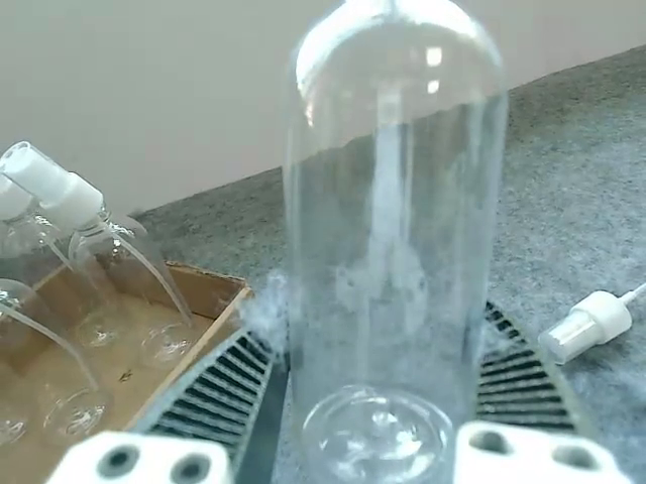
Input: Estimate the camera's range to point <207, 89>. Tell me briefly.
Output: The depth of point <207, 89> is 0.411m.
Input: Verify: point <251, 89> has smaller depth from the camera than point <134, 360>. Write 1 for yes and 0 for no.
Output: 0
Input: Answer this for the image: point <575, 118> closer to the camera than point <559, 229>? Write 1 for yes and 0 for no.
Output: 0
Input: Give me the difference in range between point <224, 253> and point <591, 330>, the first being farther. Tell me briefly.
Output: The camera's distance to point <224, 253> is greater than its distance to point <591, 330> by 0.140m.
